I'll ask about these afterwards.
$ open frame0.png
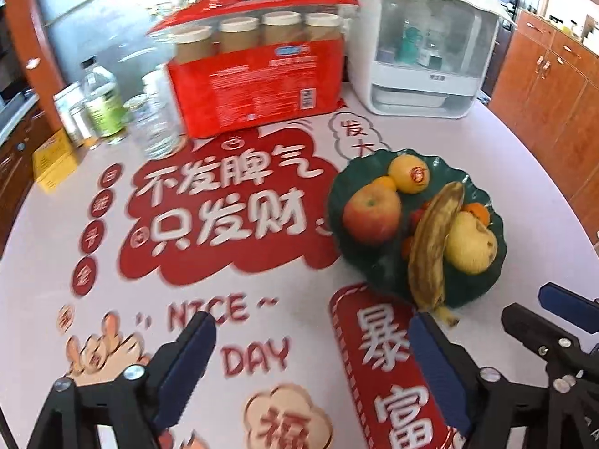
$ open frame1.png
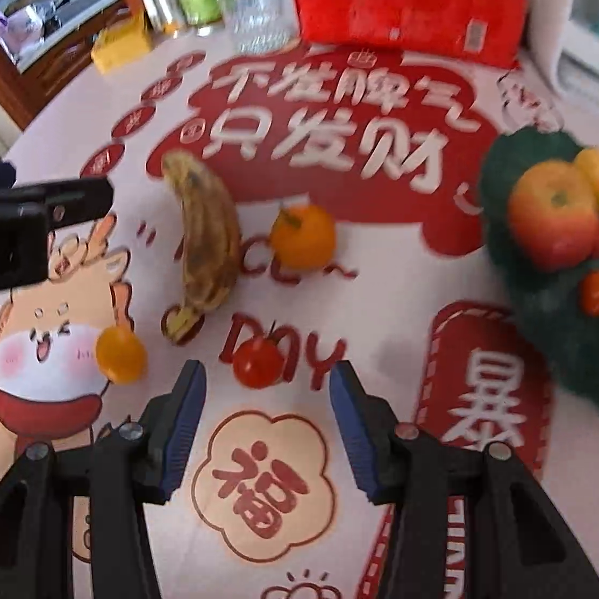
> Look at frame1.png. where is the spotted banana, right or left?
left
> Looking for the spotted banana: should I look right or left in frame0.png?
right
